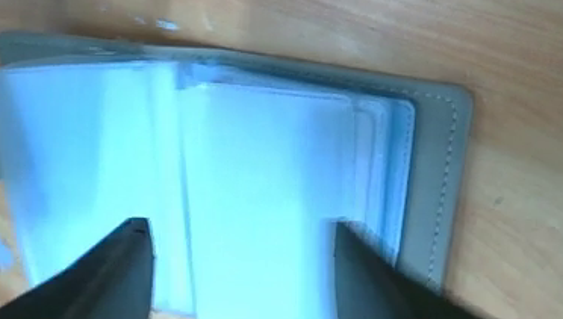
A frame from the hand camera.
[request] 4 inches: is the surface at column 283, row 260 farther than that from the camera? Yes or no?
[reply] Yes
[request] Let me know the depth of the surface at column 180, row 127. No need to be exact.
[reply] Around 8 inches
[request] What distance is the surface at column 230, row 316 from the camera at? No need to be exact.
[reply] Around 9 inches
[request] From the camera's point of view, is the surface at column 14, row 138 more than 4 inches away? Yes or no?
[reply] Yes
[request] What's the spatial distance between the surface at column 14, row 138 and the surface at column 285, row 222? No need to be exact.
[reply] Around 4 inches
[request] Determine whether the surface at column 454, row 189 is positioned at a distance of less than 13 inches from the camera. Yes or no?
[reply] Yes
